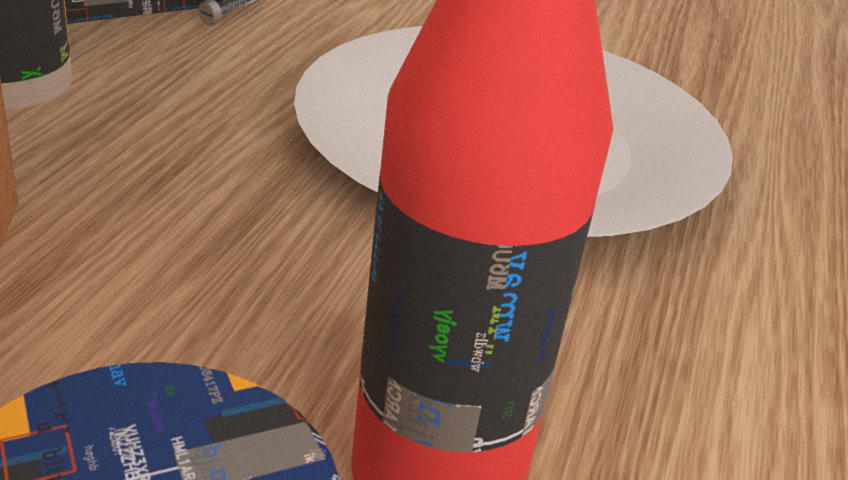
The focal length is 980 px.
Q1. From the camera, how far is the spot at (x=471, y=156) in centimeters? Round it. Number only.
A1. 23

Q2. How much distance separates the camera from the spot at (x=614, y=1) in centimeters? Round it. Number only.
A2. 73

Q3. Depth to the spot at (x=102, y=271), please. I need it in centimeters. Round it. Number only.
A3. 40

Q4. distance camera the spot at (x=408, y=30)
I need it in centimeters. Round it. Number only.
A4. 60

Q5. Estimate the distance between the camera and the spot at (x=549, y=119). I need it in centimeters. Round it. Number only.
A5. 23

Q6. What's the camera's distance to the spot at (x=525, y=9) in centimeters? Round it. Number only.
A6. 22

